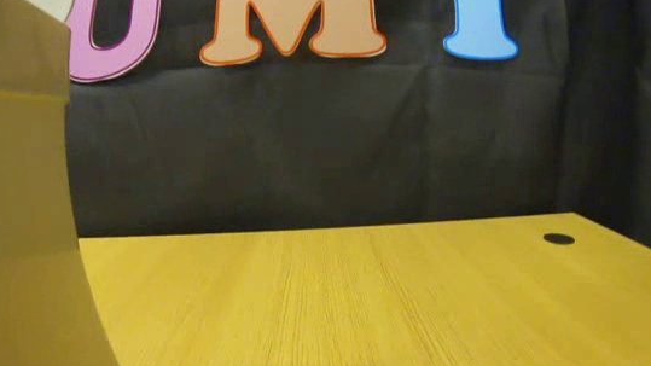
I need the actual distance from the spot at [185, 150] to the spot at [280, 300], not the on-screen one.
(A) 17.1 in
(B) 26.3 in

(A) 17.1 in

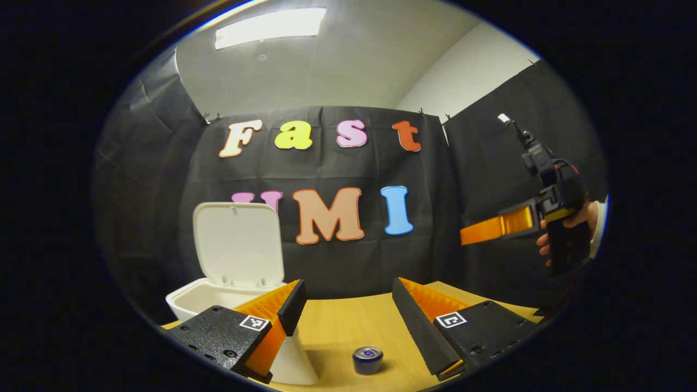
I need the actual distance from the spot at [396, 131] to the spot at [318, 187], not the on-screen one.
(A) 8.2 in
(B) 25.8 in
(C) 14.5 in

(B) 25.8 in

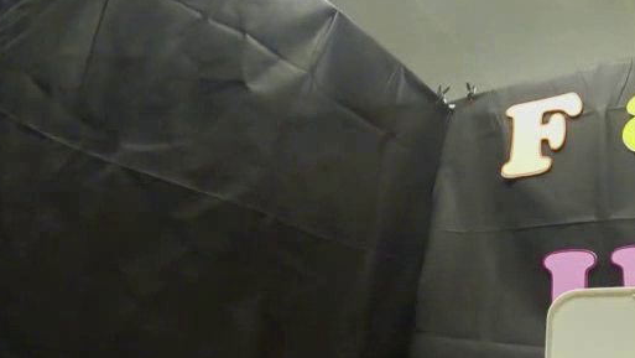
I need the actual distance from the spot at [477, 296] to the spot at [197, 284], not the on-screen one.
(A) 30.2 in
(B) 19.0 in

(A) 30.2 in

